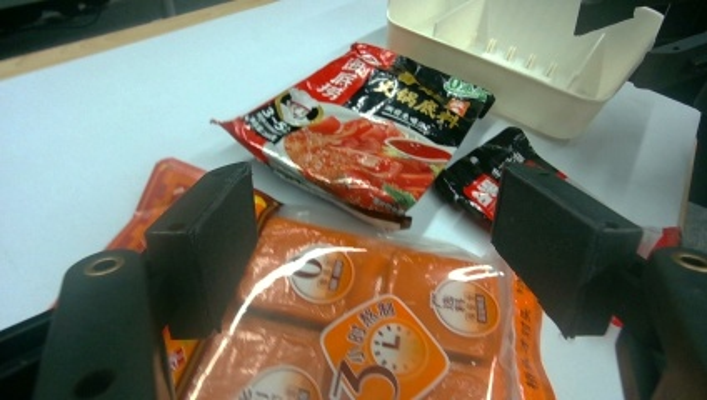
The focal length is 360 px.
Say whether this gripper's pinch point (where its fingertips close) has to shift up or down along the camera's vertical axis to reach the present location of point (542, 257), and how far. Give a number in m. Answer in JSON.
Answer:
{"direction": "down", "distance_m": 0.018}

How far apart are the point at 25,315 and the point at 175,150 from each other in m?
0.138

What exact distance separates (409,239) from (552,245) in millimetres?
162

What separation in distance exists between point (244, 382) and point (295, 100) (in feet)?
0.675

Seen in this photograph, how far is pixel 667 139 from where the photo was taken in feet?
1.216

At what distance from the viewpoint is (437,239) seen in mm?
250

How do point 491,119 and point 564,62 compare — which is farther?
point 564,62

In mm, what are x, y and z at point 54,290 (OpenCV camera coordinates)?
(-162, 49, 195)

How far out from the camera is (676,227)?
273mm

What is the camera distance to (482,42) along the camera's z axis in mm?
444

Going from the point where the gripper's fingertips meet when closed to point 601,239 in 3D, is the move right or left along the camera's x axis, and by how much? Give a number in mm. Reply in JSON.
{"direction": "right", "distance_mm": 44}

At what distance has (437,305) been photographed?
0.630ft

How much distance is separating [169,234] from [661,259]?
0.092m

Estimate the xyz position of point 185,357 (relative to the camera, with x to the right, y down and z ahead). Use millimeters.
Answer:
(-77, 72, 166)

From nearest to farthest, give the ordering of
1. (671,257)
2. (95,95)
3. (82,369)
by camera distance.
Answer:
1. (82,369)
2. (671,257)
3. (95,95)

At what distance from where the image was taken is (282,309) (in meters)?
0.182

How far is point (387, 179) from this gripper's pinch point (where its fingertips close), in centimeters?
13.4

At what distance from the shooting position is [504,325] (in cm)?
19.0

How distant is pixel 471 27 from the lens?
0.433m

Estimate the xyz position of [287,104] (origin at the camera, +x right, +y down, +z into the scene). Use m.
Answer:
(-0.051, -0.075, 0.282)

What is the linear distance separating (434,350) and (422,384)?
0.69 inches

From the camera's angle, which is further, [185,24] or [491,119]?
[185,24]

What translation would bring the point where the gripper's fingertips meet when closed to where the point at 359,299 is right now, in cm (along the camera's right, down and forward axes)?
(-0.2, 5.6, 8.2)

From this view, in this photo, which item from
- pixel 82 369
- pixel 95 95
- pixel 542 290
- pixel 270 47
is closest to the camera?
pixel 82 369

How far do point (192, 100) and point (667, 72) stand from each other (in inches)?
13.26

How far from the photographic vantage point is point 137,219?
226 millimetres

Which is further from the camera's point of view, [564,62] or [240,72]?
[564,62]
